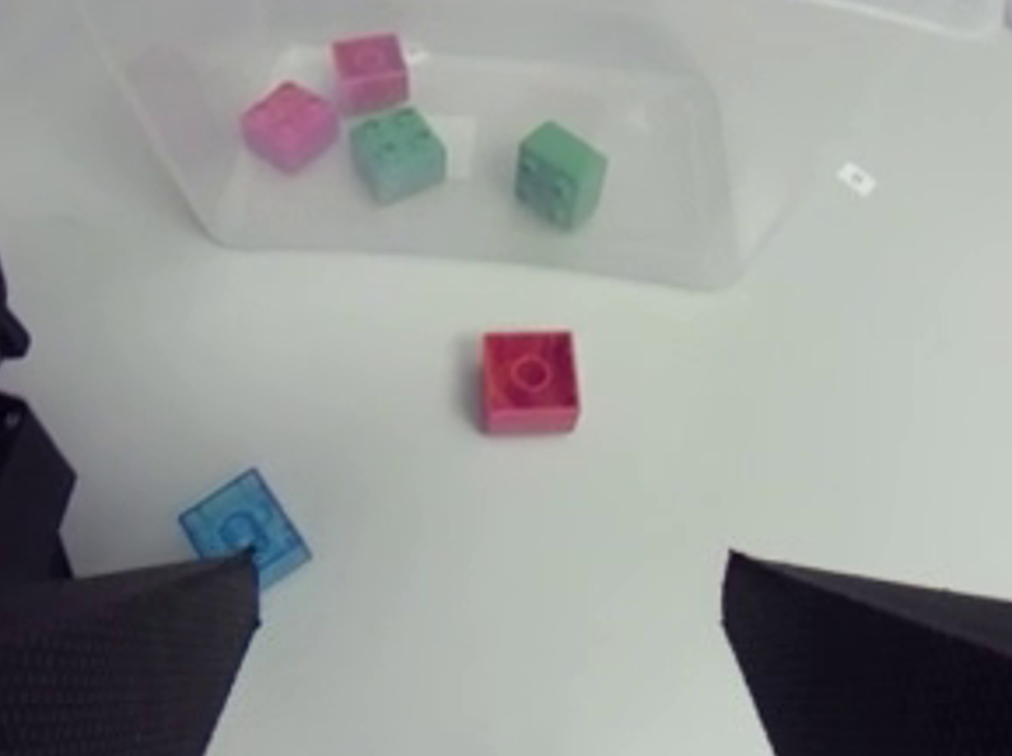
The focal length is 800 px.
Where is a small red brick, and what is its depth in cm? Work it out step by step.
Pixel: (527, 376)
Opposite edges: (481, 383), (576, 383)
Apparent size = 576 - 481 = 95 px
Physical size ≈ 3.3 cm
Depth = focal length * physical size / apparent size = 800 * 3.3 / 95 = 27.8 cm
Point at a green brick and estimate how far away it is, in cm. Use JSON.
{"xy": [558, 166], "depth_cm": 25.9}
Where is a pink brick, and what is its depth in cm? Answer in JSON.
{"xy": [288, 124], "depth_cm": 24.9}
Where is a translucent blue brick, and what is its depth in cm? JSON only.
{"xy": [239, 519], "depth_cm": 24.4}
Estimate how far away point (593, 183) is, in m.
0.267
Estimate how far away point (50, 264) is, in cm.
31.3
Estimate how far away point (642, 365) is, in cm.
30.4
